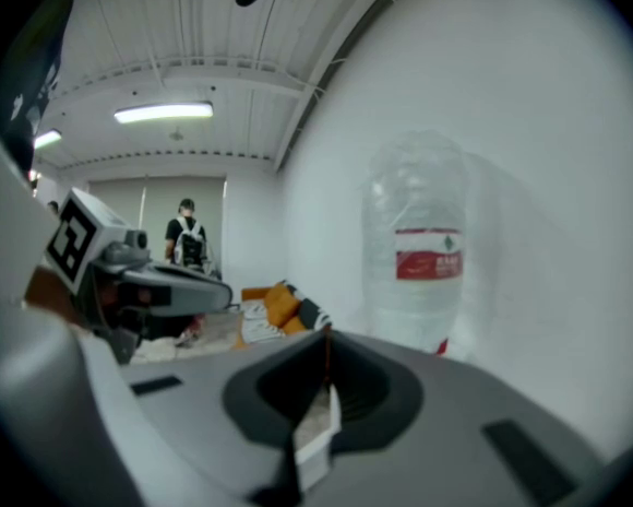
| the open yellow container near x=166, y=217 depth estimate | no open yellow container in this image |
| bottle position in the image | x=427, y=248 |
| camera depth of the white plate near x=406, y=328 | not in the image |
